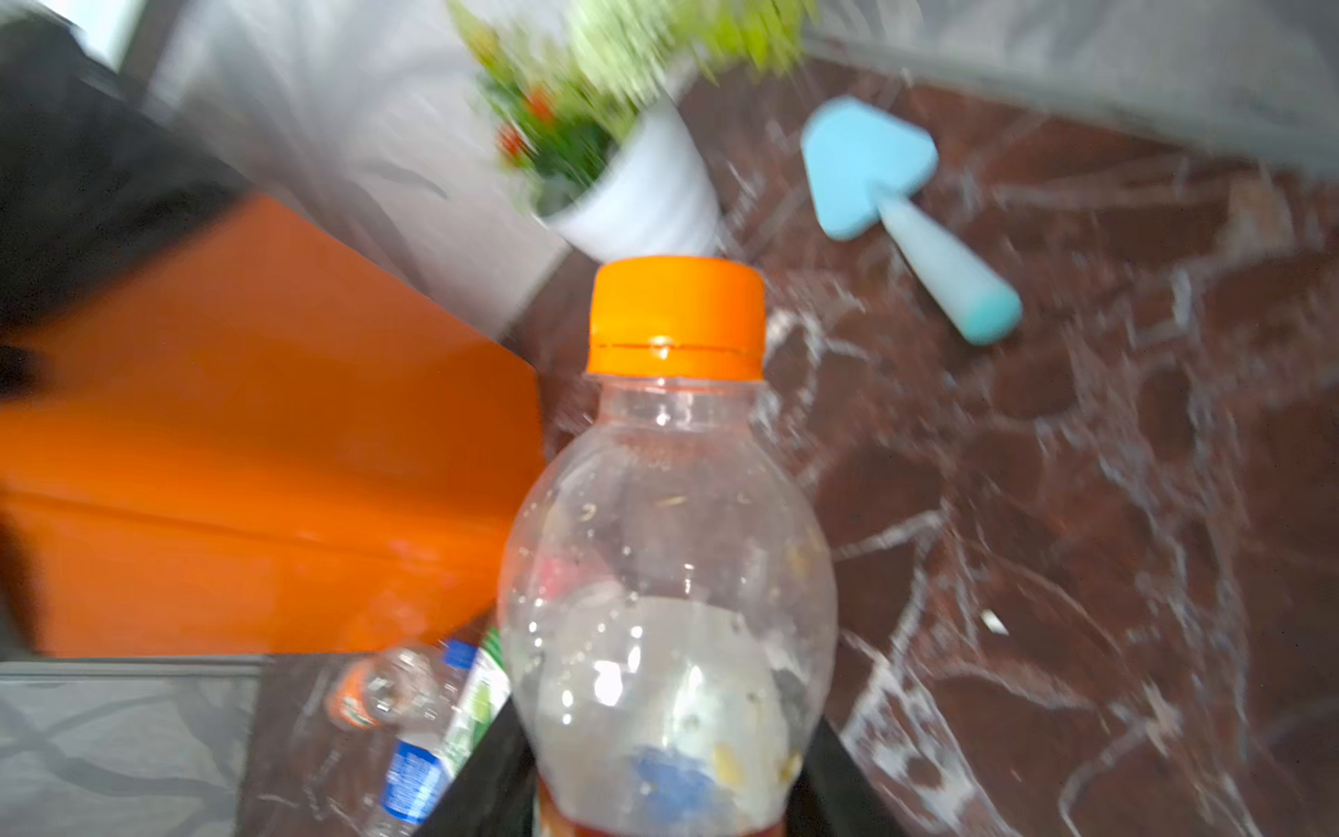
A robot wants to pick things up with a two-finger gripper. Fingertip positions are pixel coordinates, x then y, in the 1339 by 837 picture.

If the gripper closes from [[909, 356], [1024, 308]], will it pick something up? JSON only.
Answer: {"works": false, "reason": "off_balance"}

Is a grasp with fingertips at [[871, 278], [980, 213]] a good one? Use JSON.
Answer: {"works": true}

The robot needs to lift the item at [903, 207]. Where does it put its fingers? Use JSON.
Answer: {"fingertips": [[869, 238], [939, 199]]}

